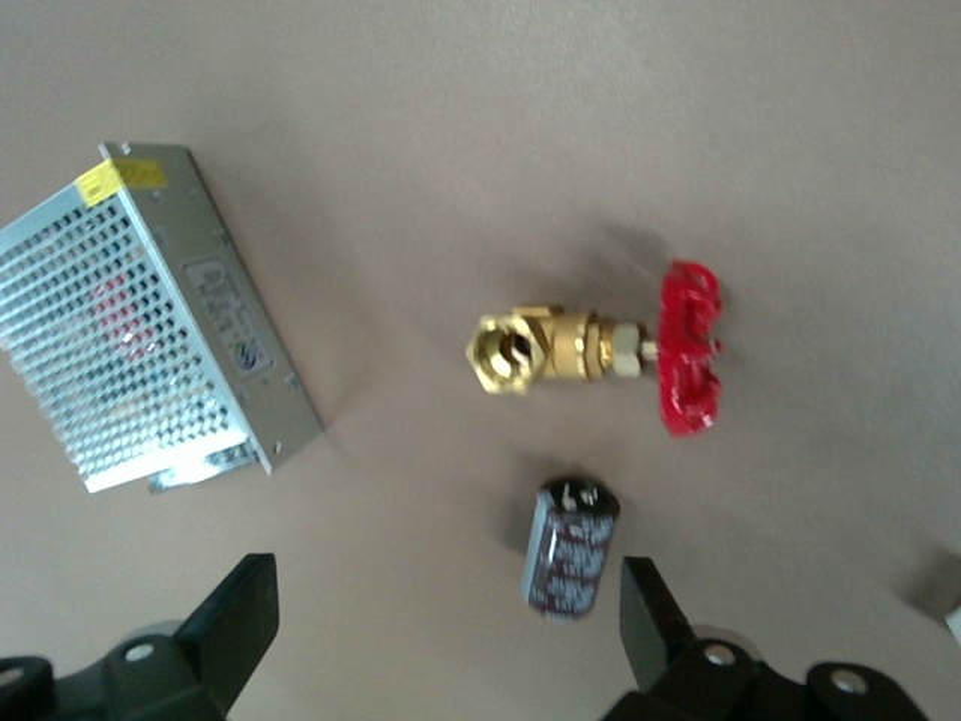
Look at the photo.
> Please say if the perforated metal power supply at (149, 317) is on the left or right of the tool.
left
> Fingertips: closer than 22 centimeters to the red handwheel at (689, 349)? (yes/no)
Yes
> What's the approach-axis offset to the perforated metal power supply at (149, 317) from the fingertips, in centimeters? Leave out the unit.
6.0
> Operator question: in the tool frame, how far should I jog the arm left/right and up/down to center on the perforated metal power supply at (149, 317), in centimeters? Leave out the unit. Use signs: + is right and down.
-11.6, -7.6
